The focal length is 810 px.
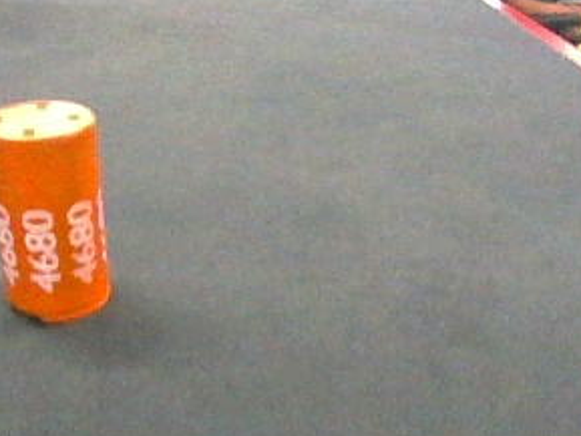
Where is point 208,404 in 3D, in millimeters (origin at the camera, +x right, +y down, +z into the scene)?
(-30, 68, 287)

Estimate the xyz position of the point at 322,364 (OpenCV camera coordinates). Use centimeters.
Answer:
(1.3, 5.8, 31.6)

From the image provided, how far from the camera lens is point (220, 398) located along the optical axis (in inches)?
11.49

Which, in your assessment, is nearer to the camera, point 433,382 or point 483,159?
point 433,382

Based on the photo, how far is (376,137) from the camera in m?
0.60

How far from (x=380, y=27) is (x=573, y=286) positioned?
652mm

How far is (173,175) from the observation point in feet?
1.67

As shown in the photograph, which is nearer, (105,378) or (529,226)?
(105,378)

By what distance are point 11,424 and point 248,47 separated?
661 mm

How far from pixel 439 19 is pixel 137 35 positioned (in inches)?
15.00

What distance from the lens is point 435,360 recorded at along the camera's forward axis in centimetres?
32.3

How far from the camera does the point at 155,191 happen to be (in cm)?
48.2

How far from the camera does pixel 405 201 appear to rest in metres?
0.49

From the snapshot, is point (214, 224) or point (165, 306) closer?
point (165, 306)

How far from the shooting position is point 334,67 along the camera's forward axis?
2.661ft

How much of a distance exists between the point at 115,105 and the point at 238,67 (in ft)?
0.56

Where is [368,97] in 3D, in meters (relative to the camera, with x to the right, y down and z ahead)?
(0.065, -0.100, 0.713)

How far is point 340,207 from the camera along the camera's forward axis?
47.1cm

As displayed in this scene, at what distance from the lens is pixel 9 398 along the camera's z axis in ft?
0.93

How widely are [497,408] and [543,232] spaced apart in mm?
178

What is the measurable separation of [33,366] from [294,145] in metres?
0.31

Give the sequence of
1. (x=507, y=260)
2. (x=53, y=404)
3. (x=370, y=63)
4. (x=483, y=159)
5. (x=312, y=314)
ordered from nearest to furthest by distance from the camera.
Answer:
(x=53, y=404), (x=312, y=314), (x=507, y=260), (x=483, y=159), (x=370, y=63)

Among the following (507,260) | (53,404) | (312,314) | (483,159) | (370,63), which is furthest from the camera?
(370,63)
